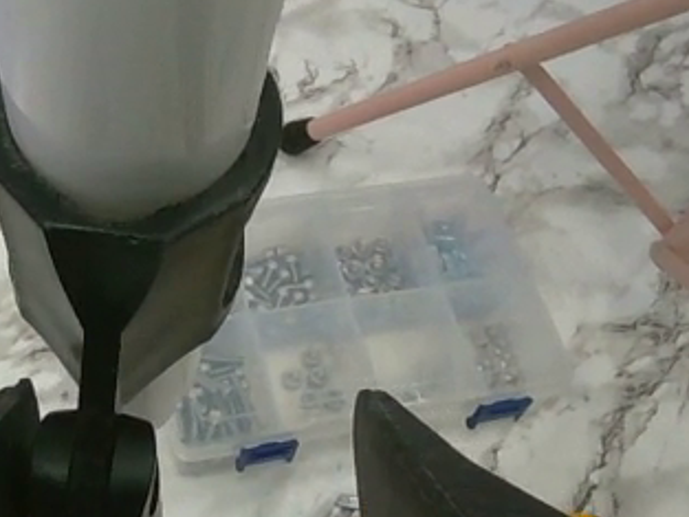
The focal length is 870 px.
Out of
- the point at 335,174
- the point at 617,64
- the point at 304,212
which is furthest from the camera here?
the point at 617,64

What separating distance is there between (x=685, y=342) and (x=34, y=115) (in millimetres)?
483

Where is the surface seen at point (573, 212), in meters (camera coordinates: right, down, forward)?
(0.141, -0.028, 0.560)

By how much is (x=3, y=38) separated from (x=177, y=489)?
0.343m

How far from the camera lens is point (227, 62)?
0.095m

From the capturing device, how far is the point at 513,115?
601 millimetres

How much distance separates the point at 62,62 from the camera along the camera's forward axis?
91 mm

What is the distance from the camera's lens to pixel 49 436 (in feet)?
0.412

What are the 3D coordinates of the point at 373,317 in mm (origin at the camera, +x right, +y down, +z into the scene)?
(14, 30, 438)

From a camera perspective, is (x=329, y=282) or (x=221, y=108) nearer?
(x=221, y=108)

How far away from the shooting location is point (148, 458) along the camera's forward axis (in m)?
0.127

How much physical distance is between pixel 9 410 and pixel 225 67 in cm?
6.6

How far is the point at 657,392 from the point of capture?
1.626ft

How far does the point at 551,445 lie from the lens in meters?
0.463

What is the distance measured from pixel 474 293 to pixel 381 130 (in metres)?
0.157

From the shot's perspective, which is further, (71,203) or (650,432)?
(650,432)

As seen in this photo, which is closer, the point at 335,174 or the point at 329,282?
the point at 329,282

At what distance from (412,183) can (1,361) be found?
0.241 m

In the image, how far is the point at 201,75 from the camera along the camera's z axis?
94 millimetres

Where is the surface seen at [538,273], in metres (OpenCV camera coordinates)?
(0.113, 0.010, 0.527)

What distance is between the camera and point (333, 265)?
459 millimetres

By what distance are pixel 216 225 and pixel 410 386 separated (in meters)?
0.319

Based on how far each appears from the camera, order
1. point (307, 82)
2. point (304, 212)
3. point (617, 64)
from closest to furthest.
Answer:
point (304, 212)
point (307, 82)
point (617, 64)
